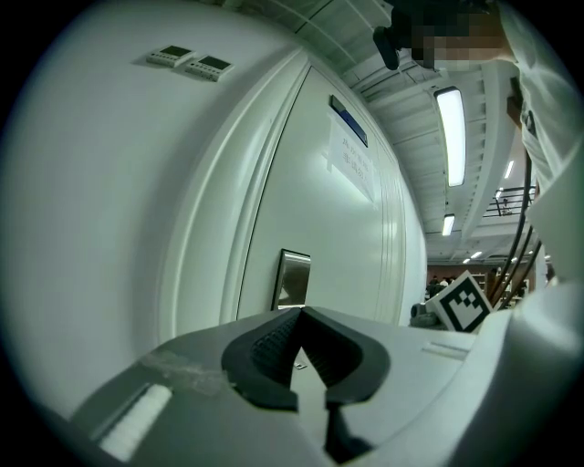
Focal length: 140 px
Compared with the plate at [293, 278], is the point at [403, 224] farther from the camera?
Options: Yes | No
Yes
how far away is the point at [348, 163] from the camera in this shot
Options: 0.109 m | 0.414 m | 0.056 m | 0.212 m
0.414 m
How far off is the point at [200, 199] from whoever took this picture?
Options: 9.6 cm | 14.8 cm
14.8 cm
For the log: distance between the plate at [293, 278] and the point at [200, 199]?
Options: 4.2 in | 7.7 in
7.7 in
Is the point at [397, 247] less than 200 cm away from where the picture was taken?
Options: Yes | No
Yes
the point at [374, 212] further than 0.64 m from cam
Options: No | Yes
No
